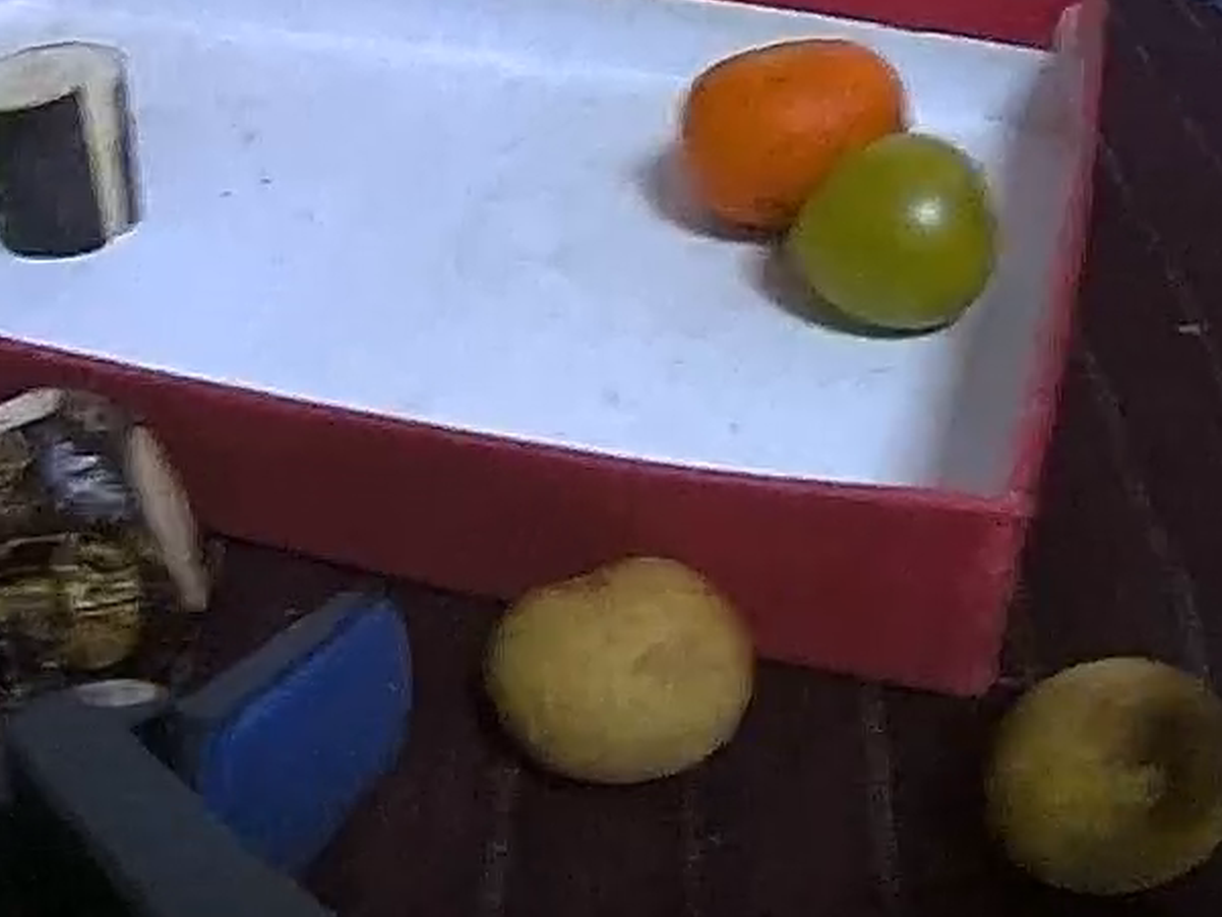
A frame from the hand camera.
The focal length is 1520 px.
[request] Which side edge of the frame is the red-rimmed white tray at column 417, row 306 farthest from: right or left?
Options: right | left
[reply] right
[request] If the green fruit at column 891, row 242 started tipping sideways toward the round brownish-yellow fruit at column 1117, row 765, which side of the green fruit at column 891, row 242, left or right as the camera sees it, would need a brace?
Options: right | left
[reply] right
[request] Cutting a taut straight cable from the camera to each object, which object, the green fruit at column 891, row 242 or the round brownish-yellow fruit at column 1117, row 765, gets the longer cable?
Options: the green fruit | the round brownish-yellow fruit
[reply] the green fruit
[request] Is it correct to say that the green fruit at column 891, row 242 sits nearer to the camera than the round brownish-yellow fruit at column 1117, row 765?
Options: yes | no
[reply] no
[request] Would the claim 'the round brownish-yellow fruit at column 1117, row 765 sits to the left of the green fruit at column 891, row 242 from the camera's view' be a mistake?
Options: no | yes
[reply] yes
